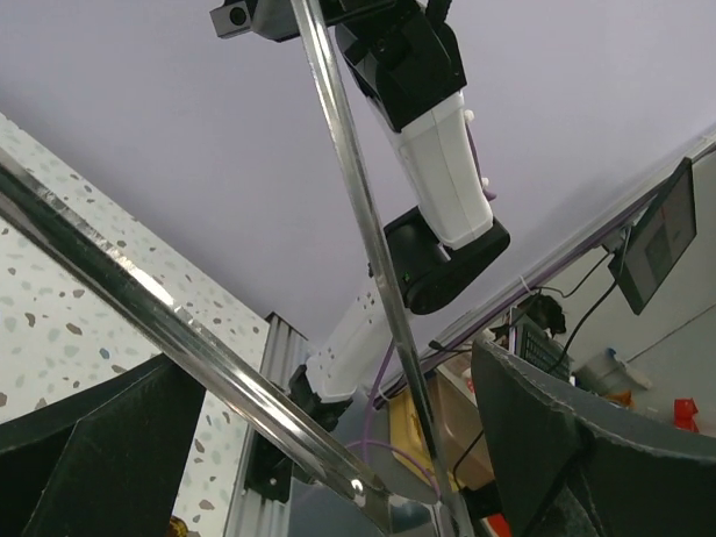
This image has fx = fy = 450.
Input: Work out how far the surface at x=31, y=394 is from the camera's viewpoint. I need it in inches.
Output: 18.1 inches
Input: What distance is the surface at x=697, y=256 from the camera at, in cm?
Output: 228.6 centimeters
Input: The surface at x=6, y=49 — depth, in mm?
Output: 699 millimeters
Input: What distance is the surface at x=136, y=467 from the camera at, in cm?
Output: 9.9 centimeters
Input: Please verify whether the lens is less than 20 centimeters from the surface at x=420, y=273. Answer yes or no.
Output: no
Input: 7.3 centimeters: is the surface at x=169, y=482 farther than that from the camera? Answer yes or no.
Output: yes
